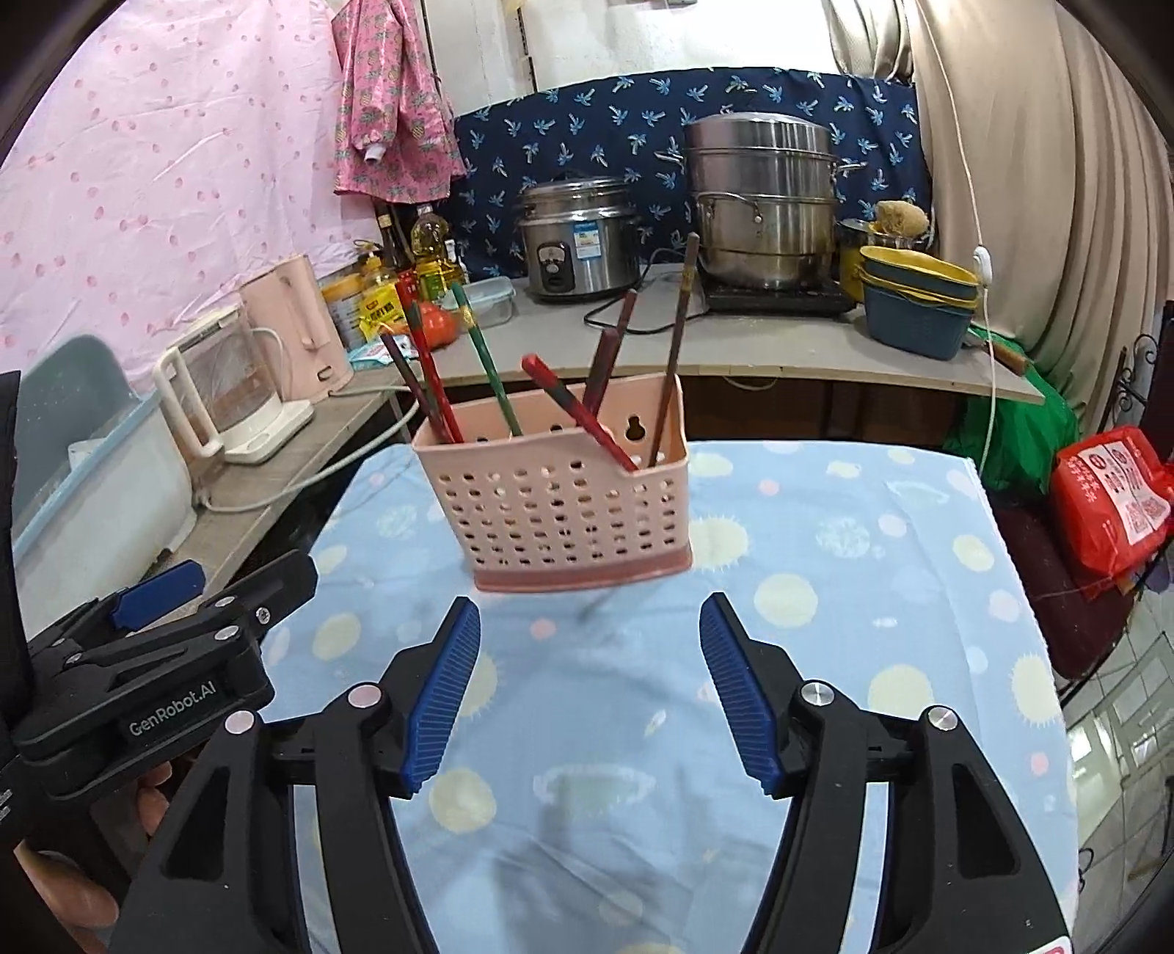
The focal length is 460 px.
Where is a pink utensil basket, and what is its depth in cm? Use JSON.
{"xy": [544, 511], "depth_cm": 31.8}
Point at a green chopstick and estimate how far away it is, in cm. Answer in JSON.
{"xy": [458, 293], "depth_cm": 30.0}
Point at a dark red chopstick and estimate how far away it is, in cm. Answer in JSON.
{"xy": [532, 362], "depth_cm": 19.2}
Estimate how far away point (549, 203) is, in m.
0.758
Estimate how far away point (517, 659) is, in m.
0.319
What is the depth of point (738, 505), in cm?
40.7
